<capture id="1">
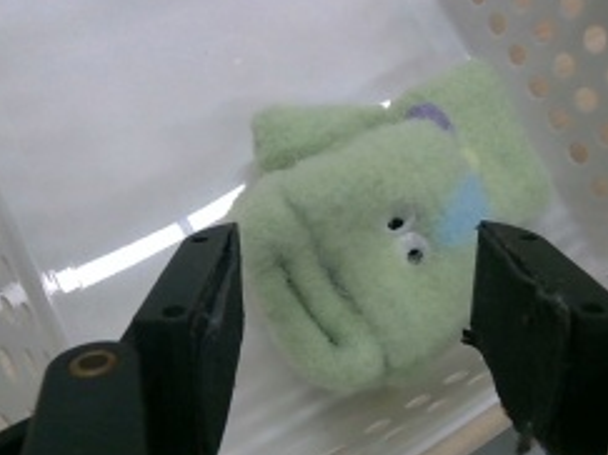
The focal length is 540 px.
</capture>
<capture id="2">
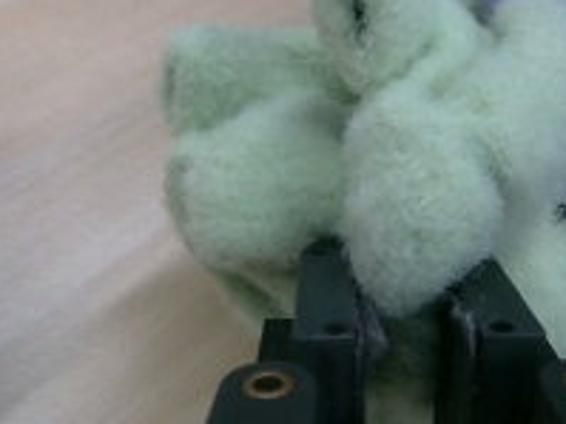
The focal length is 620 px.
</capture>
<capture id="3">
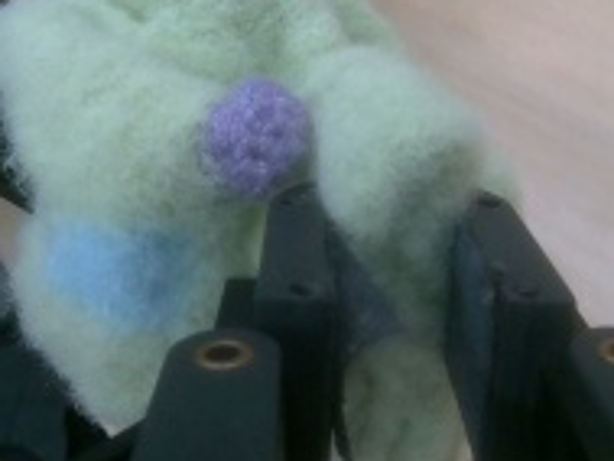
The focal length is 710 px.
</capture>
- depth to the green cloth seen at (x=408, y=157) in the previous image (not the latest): 8 centimeters.
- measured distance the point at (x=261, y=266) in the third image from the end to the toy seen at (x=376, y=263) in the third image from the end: 3 centimeters.
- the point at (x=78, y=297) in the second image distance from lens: 15 centimeters.
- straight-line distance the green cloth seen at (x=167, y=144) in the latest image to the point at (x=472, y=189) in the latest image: 4 centimeters.
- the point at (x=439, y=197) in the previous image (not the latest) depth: 8 centimeters.
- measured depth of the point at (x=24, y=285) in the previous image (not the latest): 15 centimeters.
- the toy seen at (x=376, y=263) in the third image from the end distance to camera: 14 centimeters.
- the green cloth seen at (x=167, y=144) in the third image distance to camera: 9 centimeters.
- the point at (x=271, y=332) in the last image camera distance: 7 centimeters.
